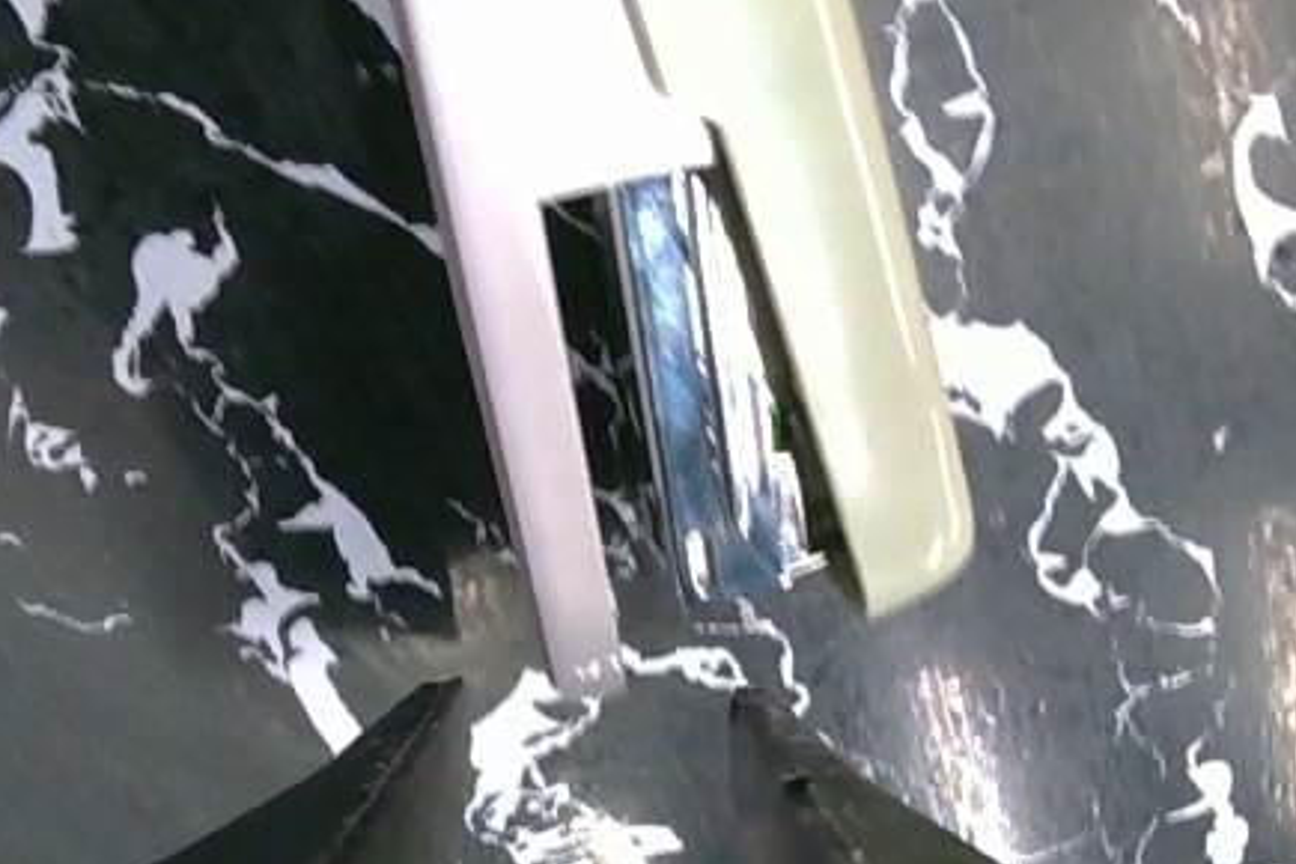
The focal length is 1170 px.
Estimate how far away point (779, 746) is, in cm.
11.8
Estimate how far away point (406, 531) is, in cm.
15.5
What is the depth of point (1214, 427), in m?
0.171
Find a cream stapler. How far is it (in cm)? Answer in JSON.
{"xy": [627, 22], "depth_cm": 10.6}
